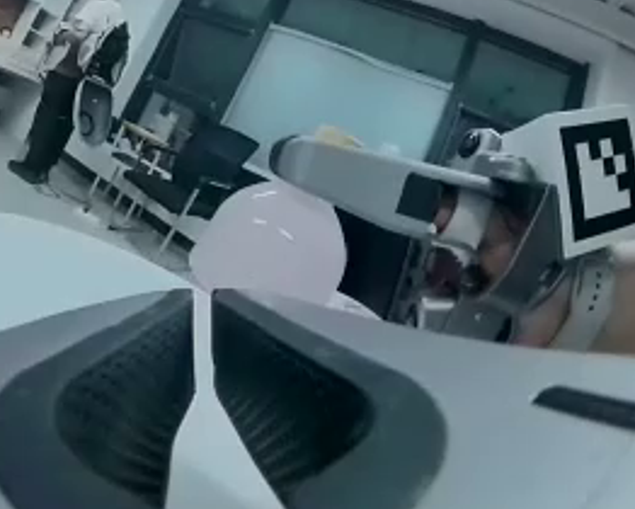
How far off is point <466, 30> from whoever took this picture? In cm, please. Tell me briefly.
From the lens, point <466, 30> is about 264cm away.
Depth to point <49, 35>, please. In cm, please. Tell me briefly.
From the viewpoint of this photo, point <49, 35> is 234cm away.
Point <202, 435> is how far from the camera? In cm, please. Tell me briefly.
The estimated depth of point <202, 435> from the camera is 29cm.
